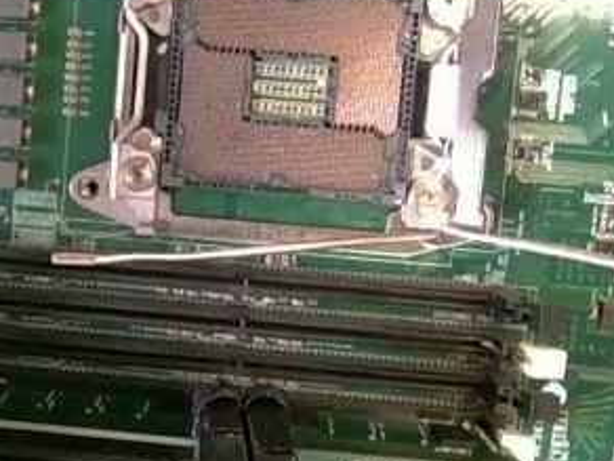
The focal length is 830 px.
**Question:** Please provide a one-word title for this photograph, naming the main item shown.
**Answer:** Motherboard

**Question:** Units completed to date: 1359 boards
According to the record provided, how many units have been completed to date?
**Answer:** 1359 boards

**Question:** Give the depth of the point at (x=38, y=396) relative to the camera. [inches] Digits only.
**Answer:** 7.5

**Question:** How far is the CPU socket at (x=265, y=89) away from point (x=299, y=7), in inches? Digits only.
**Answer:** 0.8

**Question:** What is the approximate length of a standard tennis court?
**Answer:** A standard tennis court is approximately 23.77 metres long.

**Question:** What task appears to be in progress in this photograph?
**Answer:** Computer hardware assembly or servicing

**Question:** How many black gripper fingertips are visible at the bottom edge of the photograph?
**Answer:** There are two black gripper fingertips visible.

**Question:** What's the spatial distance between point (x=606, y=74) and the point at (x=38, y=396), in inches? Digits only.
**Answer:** 6.1

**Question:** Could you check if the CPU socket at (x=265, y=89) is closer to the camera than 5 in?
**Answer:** no

